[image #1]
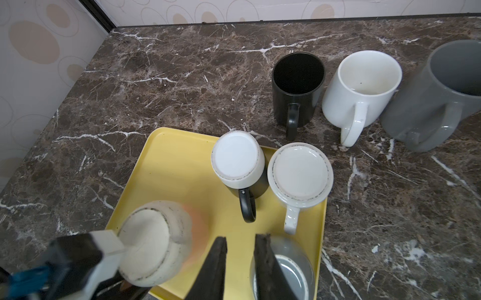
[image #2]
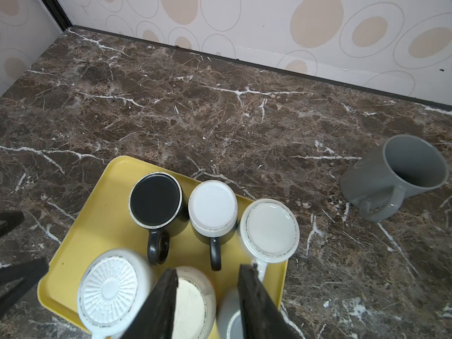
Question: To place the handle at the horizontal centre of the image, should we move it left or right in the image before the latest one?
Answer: left

